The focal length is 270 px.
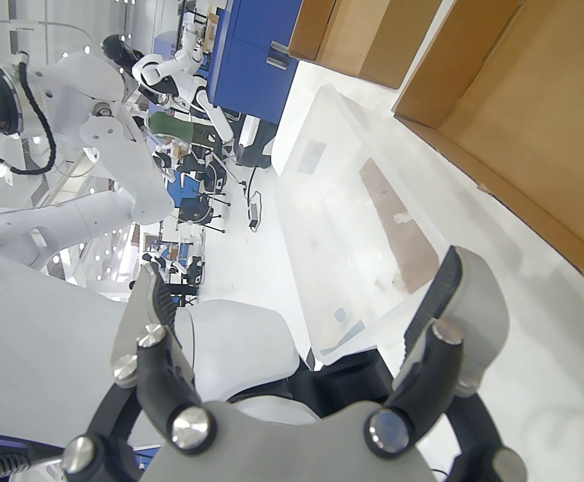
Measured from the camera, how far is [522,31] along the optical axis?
226 millimetres

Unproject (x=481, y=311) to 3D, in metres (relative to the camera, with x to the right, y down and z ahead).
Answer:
(0.055, 0.020, 0.075)

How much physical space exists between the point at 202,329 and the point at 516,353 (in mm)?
408

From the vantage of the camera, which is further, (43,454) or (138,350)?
(43,454)

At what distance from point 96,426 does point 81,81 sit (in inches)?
14.88

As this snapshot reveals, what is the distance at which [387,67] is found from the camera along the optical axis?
13.32 inches

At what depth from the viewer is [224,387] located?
1.306 ft

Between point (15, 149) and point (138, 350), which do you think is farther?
point (15, 149)

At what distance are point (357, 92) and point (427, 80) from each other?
199mm

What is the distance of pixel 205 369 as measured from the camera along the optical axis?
0.398 m

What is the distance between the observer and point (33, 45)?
4.024 m

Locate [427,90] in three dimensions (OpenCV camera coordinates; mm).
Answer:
(135, -148, 263)

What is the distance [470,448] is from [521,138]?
0.848 ft

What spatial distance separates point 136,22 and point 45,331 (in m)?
7.508

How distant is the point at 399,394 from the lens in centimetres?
6.4

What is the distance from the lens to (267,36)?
125.5 cm

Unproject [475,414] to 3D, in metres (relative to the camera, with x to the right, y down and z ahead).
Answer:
(0.050, 0.047, 0.069)

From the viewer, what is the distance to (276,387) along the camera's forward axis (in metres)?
0.464

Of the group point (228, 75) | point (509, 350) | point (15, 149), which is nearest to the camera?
point (509, 350)

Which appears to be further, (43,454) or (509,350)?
(43,454)

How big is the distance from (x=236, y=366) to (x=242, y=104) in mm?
1306

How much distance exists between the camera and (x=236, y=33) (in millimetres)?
1203

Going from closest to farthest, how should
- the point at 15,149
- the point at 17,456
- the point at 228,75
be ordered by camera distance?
the point at 17,456
the point at 228,75
the point at 15,149
